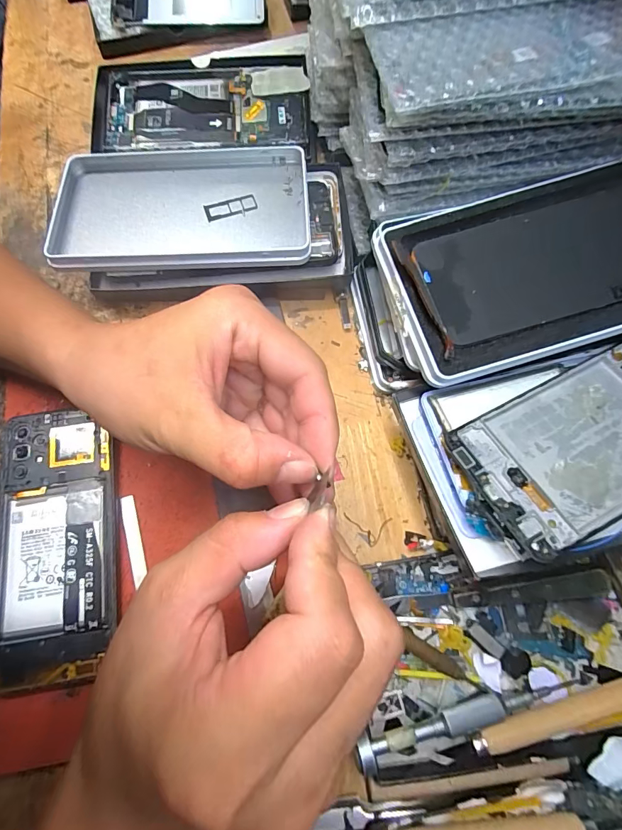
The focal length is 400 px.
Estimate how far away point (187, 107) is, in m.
0.319
